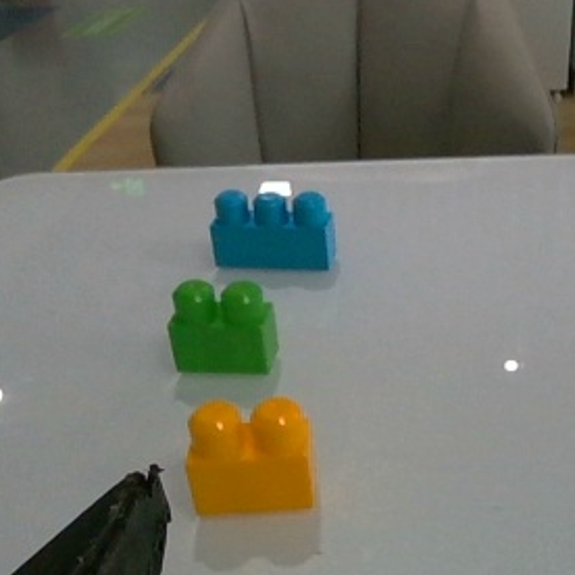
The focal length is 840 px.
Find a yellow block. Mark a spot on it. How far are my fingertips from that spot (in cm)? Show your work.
Where the fingertips would meet: at (477, 460), depth ≈ 10.2 cm
Yellow block: at (253, 463), depth ≈ 42.5 cm
Forward = object depth − fingertip depth = 42.5 − 10.2 = 32.3 cm
Right of the fingertips ≈ -8.6 cm
Down from the fingertips ≈ 7.0 cm
Distance = √(forward² + right² + down²) = √(32.3² + (-8.6)² + 7.0²) = 34.2 cm
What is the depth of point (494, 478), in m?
0.466
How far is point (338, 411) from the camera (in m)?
0.520
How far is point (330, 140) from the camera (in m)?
1.075
